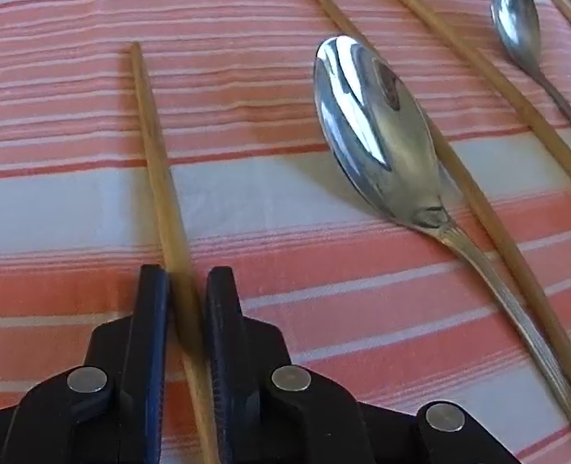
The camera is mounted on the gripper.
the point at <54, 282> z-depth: 12.0 cm
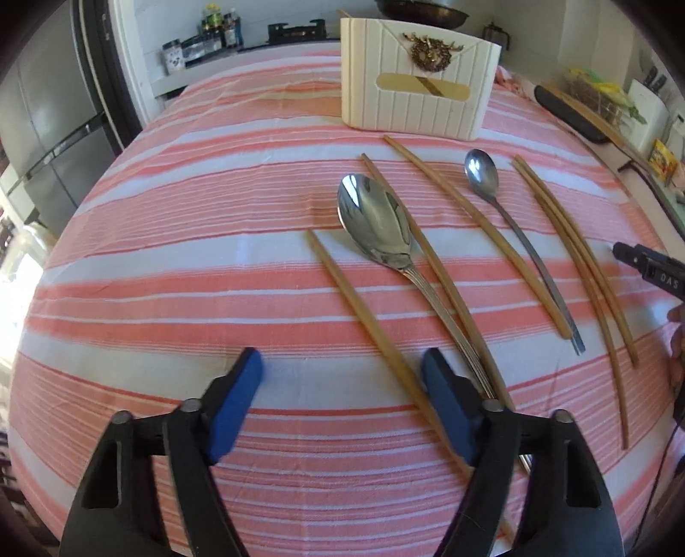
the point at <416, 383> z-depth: 11.2 cm
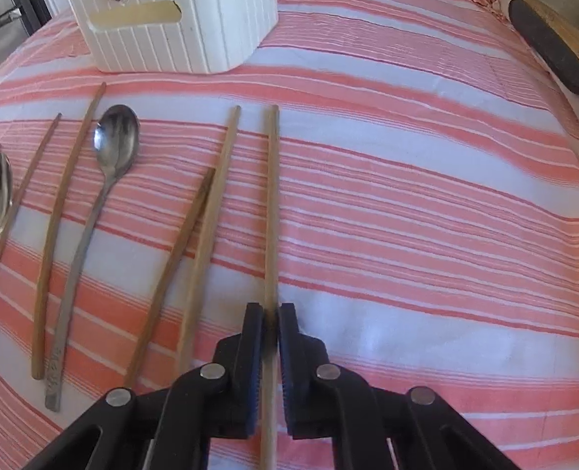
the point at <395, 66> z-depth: 20.7 cm
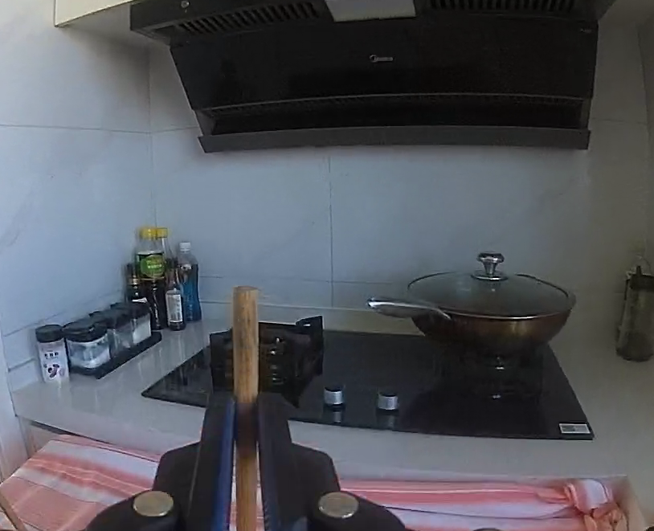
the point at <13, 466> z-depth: 75.3 cm
